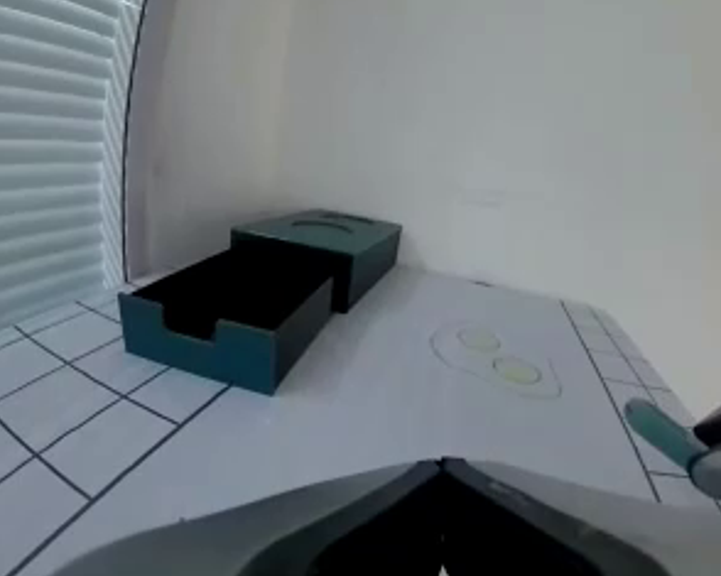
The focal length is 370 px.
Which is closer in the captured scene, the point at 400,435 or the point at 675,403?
the point at 400,435

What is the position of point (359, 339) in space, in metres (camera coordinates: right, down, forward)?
(-0.002, 0.048, 0.342)

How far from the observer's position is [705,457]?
12.8 cm

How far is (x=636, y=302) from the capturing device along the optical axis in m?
0.498

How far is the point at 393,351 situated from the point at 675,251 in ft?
1.637

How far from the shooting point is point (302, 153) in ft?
1.993

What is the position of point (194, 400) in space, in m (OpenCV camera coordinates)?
(-0.108, 0.072, 0.232)

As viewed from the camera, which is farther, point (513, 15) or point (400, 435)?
point (513, 15)

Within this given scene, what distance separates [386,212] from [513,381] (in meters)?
0.369

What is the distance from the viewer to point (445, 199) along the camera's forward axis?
55.6 centimetres

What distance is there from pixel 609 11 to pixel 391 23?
1.118 ft

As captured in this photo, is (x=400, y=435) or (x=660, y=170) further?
(x=660, y=170)

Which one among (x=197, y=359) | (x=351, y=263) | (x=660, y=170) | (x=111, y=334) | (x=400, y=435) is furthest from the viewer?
(x=660, y=170)

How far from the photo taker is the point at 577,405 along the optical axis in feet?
0.874

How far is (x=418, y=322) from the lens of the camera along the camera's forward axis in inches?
15.64

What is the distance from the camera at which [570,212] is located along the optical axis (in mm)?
500

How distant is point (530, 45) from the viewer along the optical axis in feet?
1.488

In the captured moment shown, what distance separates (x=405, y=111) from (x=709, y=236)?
1.761 ft

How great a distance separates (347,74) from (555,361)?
52.1 cm

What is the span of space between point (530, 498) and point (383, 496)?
3.5 centimetres

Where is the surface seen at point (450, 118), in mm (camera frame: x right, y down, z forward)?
(130, -260, 522)

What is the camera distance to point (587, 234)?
0.499 meters

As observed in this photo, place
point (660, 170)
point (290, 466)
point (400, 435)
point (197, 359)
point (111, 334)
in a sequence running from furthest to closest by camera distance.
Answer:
point (660, 170) → point (111, 334) → point (197, 359) → point (400, 435) → point (290, 466)
